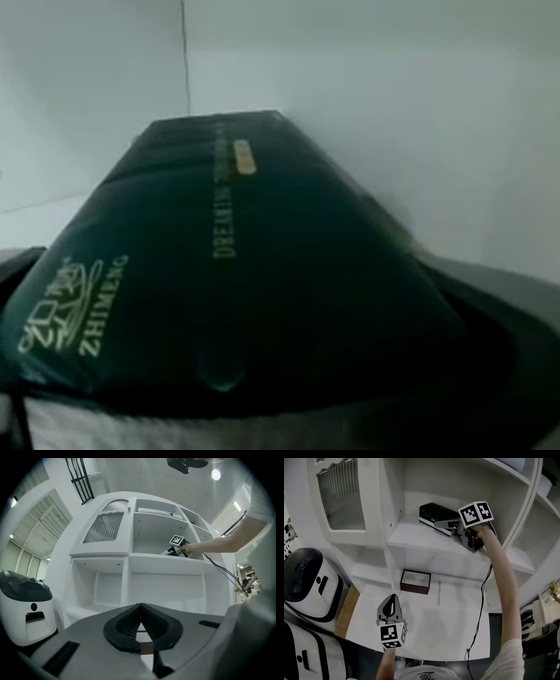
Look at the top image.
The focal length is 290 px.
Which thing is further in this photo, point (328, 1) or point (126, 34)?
point (126, 34)

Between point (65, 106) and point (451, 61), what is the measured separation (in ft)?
0.801

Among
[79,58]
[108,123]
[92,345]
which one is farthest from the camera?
[108,123]

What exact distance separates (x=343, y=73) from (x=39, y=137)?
218 millimetres

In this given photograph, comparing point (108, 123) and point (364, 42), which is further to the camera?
point (108, 123)

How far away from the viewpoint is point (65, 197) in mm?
208

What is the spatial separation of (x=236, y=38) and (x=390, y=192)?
5.40 inches

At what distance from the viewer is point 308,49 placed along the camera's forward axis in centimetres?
13.7

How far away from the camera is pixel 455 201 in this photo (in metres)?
0.124

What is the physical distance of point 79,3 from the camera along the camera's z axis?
0.141 metres

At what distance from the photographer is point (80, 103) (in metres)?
0.181

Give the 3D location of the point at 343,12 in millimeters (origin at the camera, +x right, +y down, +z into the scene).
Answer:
(34, -93, 114)

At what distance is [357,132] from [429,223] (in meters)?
0.054

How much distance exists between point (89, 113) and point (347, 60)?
0.195 meters

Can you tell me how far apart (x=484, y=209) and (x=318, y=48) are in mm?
105

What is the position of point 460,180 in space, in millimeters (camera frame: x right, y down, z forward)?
(74, -14, 117)

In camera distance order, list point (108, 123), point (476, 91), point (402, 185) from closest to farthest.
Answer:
point (476, 91) → point (402, 185) → point (108, 123)

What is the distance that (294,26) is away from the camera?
0.442 ft

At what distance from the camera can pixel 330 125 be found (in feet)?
0.495

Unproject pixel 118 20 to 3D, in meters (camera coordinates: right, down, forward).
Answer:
(-0.124, -0.152, 0.167)

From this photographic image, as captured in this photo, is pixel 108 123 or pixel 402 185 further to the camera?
pixel 108 123

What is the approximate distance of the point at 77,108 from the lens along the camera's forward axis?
0.594ft

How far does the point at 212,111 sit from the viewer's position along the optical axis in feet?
0.731
